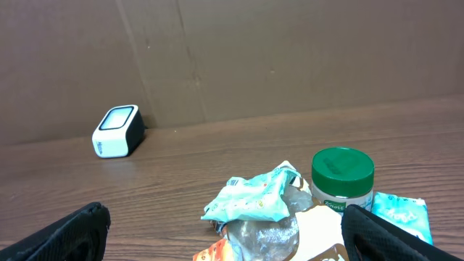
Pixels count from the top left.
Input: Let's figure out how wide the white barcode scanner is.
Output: Something like 12cm.
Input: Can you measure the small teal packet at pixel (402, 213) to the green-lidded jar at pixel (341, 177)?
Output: I'd say 8cm.
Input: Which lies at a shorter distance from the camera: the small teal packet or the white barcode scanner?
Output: The small teal packet is closer to the camera.
